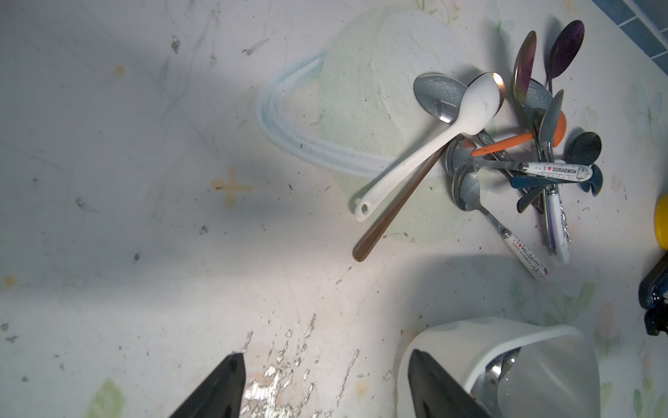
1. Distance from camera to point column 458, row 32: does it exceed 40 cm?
no
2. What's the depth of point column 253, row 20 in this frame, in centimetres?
15.6 cm
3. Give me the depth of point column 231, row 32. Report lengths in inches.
6.0 in
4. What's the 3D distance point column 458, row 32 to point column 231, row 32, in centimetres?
20.7 cm
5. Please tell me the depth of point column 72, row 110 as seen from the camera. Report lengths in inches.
4.8 in
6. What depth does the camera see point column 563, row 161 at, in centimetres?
28.4 cm
